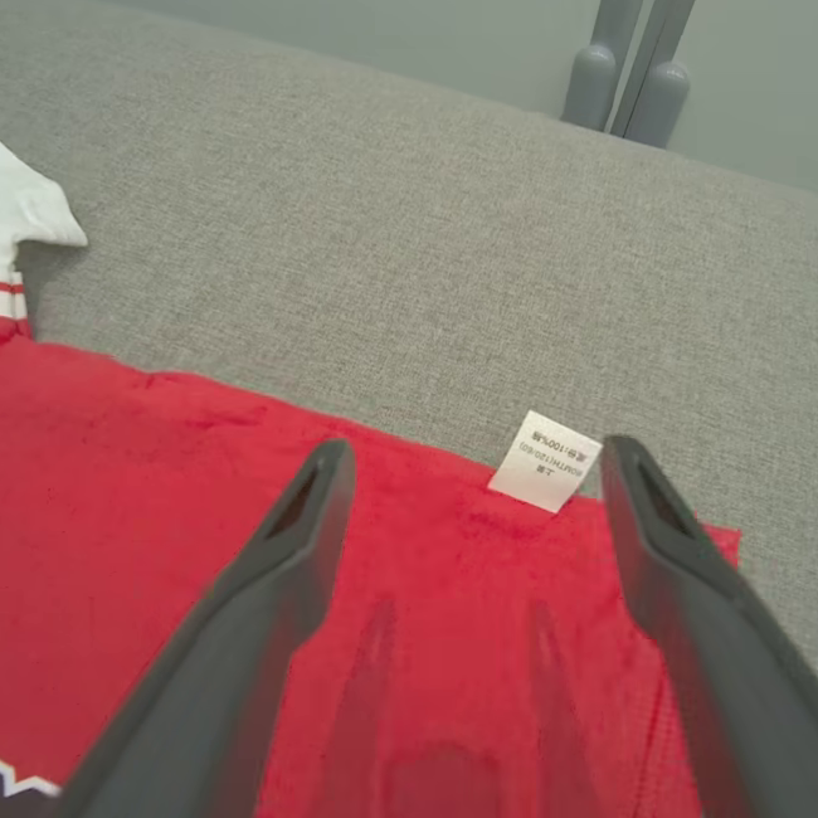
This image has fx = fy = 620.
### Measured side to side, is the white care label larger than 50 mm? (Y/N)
N

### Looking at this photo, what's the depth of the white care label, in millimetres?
196

